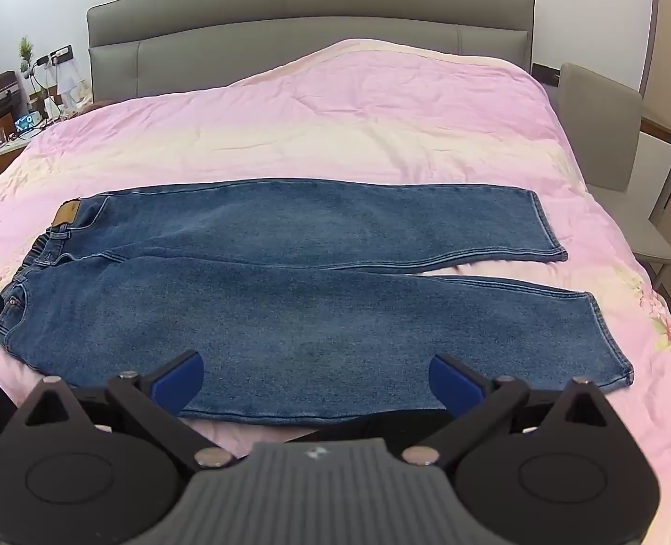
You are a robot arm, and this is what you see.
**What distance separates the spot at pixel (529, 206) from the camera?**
approximately 57.8 cm

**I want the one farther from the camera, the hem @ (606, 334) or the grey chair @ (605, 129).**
the grey chair

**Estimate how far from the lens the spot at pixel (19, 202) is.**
approximately 67.9 cm

